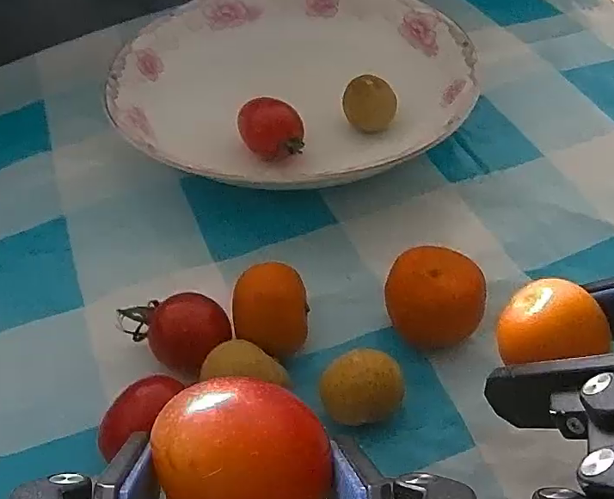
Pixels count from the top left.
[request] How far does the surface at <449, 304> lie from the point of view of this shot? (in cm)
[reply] 20.8 cm
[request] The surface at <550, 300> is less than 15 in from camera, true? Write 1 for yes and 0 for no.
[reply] 1
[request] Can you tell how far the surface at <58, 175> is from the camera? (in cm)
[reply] 29.8 cm
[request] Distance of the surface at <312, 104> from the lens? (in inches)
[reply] 12.4 in
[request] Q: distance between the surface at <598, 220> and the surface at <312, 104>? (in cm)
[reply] 14.7 cm
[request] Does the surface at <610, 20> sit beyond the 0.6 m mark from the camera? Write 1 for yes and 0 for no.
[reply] 0
